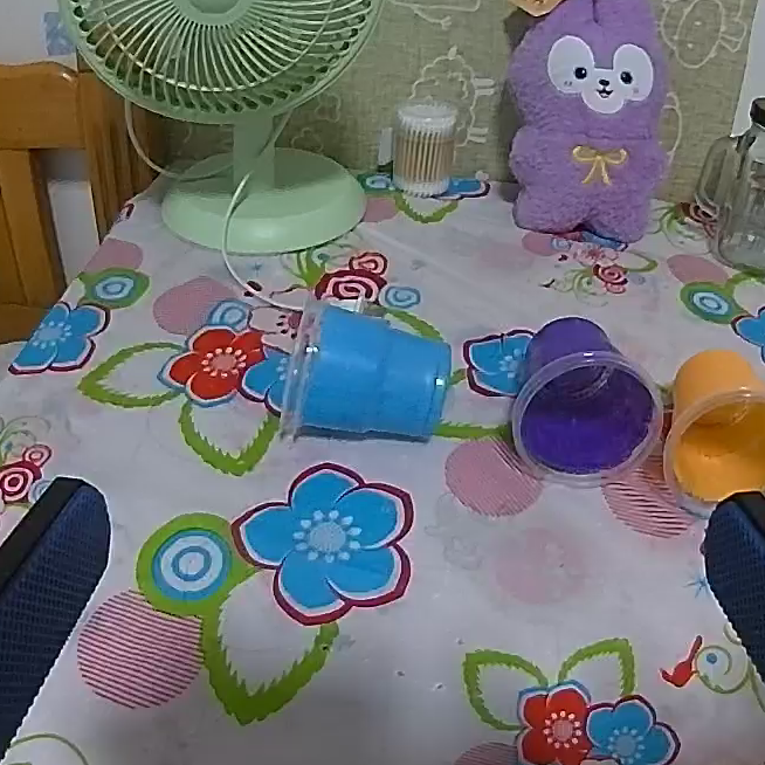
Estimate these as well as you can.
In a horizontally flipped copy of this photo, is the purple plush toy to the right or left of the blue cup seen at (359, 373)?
left

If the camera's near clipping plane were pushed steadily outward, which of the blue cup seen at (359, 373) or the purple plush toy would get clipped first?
the blue cup

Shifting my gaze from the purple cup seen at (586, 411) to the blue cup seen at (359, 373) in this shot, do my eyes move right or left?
left

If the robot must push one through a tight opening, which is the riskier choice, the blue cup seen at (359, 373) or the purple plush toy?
the purple plush toy

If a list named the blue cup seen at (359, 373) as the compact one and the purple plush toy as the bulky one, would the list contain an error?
no

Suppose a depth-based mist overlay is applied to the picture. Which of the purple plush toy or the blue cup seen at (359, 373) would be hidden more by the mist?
the purple plush toy

